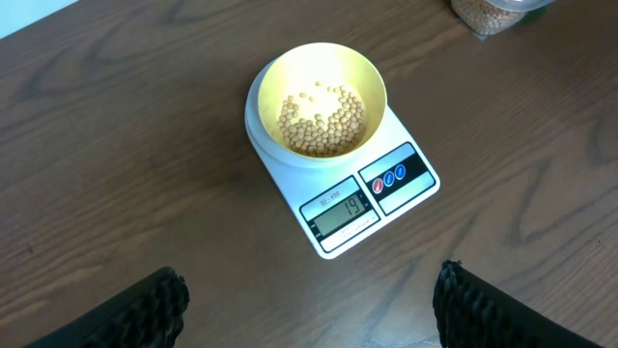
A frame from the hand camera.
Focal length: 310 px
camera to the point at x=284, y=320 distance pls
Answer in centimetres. 31.1 centimetres.
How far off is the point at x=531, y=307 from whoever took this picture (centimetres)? 31.2 centimetres.
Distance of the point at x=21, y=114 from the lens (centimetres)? 38.2 centimetres.
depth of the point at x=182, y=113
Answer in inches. 14.9 inches.
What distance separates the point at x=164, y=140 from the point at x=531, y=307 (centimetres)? 43.5 centimetres.
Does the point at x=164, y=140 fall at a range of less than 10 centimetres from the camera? Nope.
